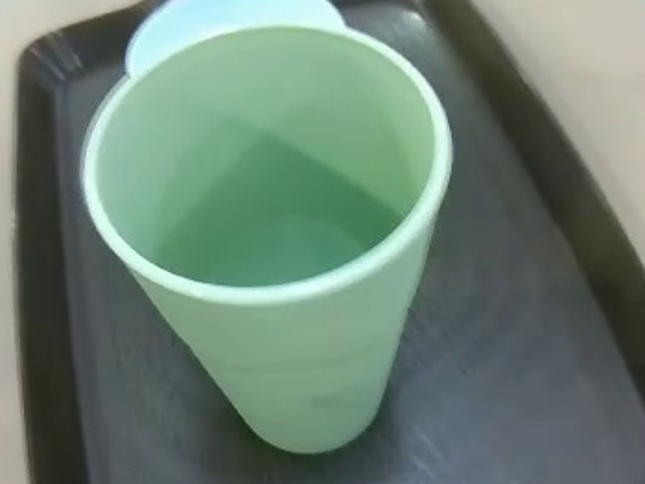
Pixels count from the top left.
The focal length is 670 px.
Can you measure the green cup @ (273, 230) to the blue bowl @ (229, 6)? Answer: 173 mm
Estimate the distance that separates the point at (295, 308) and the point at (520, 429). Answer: 179 mm
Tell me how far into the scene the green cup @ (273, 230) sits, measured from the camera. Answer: 248 mm
